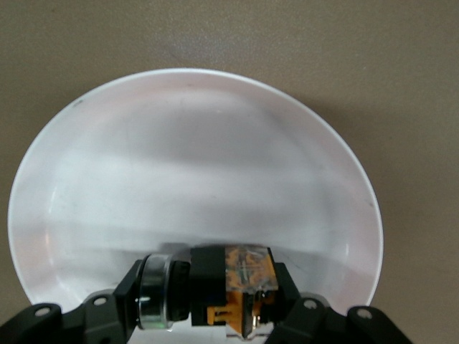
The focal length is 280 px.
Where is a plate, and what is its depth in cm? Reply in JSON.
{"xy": [166, 160], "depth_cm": 14.0}
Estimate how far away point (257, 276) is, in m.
0.129
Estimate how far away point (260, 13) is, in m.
0.124
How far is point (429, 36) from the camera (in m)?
0.123
